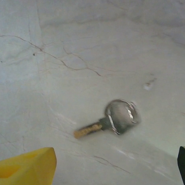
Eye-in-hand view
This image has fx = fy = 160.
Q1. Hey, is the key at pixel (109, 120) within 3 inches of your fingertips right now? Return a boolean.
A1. True

